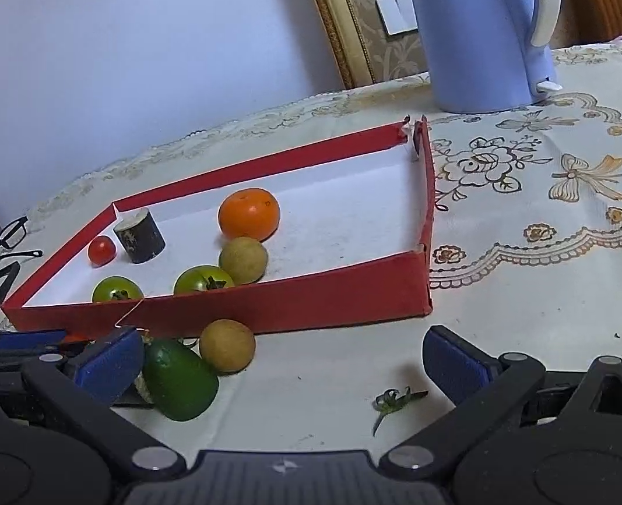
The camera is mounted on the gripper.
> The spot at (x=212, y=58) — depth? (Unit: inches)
39.0 inches
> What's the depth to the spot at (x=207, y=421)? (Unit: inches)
7.0 inches
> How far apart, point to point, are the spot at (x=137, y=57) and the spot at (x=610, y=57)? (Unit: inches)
41.1 inches
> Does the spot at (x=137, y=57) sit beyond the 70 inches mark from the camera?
no
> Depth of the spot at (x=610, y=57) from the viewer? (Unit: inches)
17.5 inches
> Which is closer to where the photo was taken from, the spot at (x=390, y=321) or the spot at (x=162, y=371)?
the spot at (x=162, y=371)
